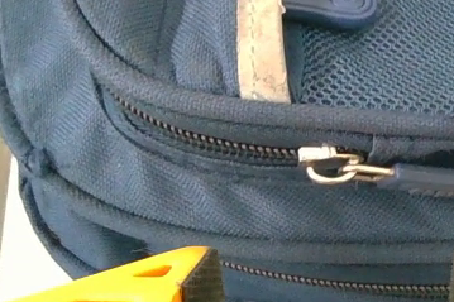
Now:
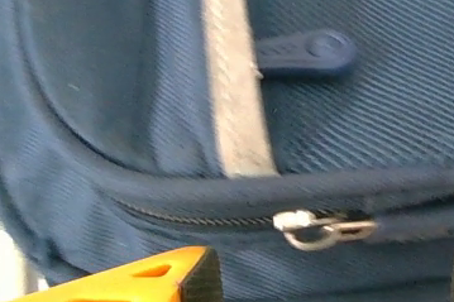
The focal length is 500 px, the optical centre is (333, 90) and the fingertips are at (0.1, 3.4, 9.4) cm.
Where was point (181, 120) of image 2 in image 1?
[203, 41]
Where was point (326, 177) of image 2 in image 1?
[338, 111]
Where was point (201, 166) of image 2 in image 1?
[218, 83]
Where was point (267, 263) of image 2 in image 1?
[261, 201]
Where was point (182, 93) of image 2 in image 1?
[207, 16]
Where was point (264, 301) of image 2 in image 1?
[250, 239]
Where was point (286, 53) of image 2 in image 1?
out of view
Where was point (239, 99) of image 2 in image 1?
[263, 28]
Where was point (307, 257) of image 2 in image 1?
[305, 202]
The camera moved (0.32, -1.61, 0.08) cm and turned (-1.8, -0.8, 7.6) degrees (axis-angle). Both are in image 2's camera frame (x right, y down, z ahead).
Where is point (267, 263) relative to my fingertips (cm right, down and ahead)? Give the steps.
In image 1: (261, 201)
Lens distortion: small
Corrected for the turn = (261, 201) rotated by (1.8, 0.8, -7.6) degrees = (283, 192)
Shift in y = 192 - 263 = -71 px
Pixels from centre = 192 - 90 = 102 px
Depth = (focal length * move down - pixels from centre * move ahead) / shift = (500 * (-1.61) - 102 * 0.08) / (-71) = (-805 - 8.16) / (-71) = -813.16 / (-71) = 11.5 cm
Right of the camera = (x - centre x) * depth / focal length = (267 - 333) * 11.5 / 500 = -1.5 cm
Down from the camera = (y - centre y) * depth / focal length = (263 - 90) * 11.5 / 500 = 4.0 cm
Offset = (right, down, depth) - fingertips = (-1.5, 4.0, 11.5) - (0.1, 3.4, 9.4) = (-1.6, 0.6, 2.1) cm
Would closing now pinch that exact spot? no
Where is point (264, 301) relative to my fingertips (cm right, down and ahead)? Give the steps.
In image 1: (250, 239)
Lens distortion: small
Corrected for the turn = (250, 239) rotated by (1.8, 0.8, -7.6) degrees = (277, 231)
Shift in y = 231 - 301 = -70 px
Pixels from centre = 231 - 90 = 141 px
Depth = (focal length * move down - pixels from centre * move ahead) / shift = (500 * (-1.61) - 141 * 0.08) / (-70) = (-805 - 11.28) / (-70) = -816.28 / (-70) = 11.7 cm
Right of the camera = (x - centre x) * depth / focal length = (264 - 333) * 11.7 / 500 = -1.6 cm
Down from the camera = (y - centre y) * depth / focal length = (301 - 90) * 11.7 / 500 = 4.9 cm
Offset = (right, down, depth) - fingertips = (-1.6, 4.9, 11.7) - (0.1, 3.4, 9.4) = (-1.7, 1.5, 2.3) cm
Would closing now pinch that exact spot? no
